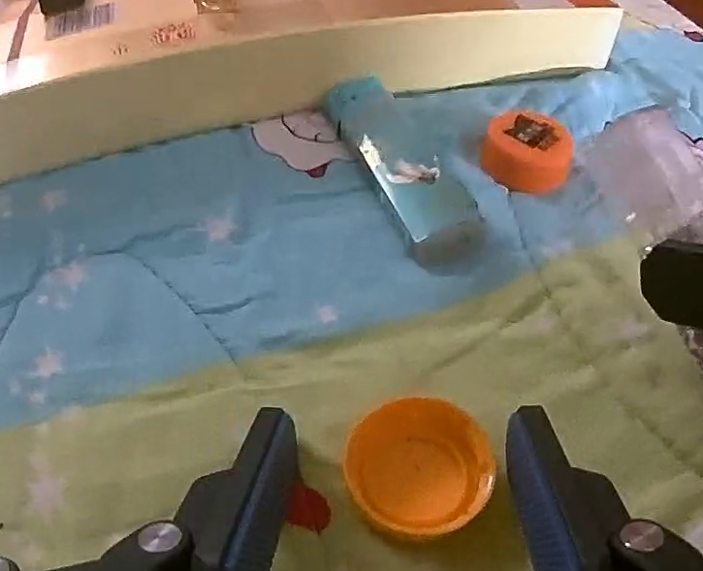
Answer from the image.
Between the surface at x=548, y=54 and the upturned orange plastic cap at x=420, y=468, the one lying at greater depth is the surface at x=548, y=54.
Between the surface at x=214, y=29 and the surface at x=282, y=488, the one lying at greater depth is the surface at x=214, y=29.
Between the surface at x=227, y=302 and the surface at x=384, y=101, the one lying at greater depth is the surface at x=384, y=101.
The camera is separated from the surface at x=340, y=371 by 14.2 cm.
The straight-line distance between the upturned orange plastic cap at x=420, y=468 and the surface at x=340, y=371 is 3.2 cm.
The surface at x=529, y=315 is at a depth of 15.3 cm.
